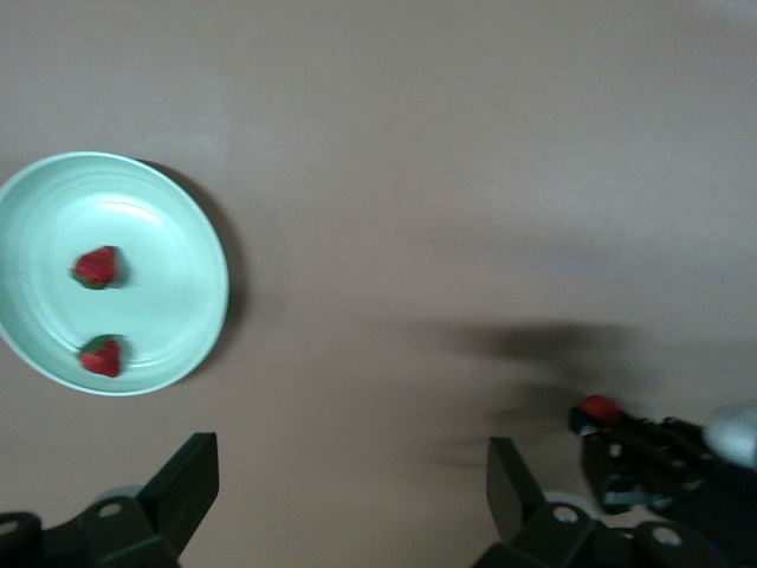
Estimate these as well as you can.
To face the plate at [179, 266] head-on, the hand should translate 0.160 metres to the left and 0.061 metres up.
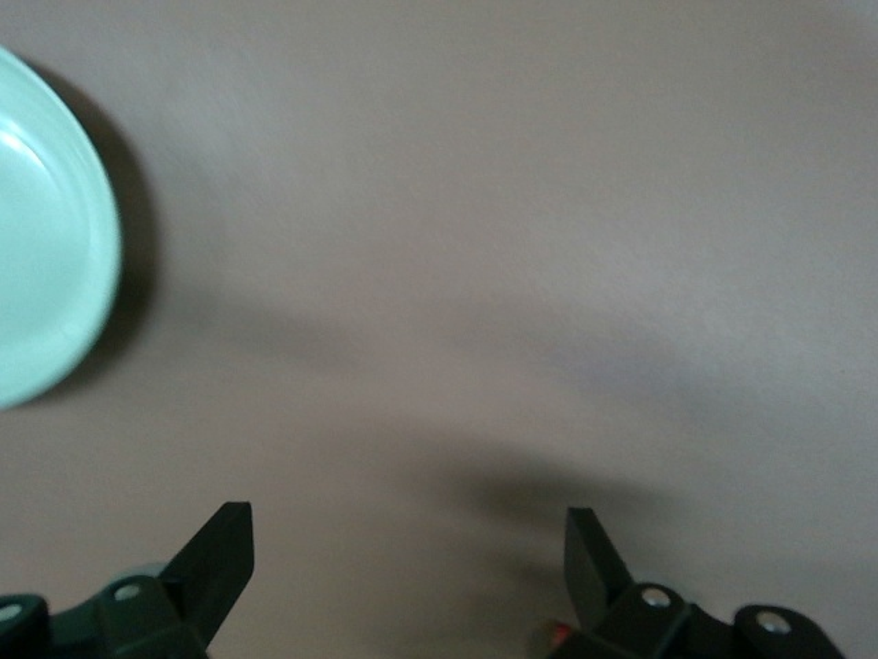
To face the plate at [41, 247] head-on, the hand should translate 0.210 metres to the left and 0.099 metres up.
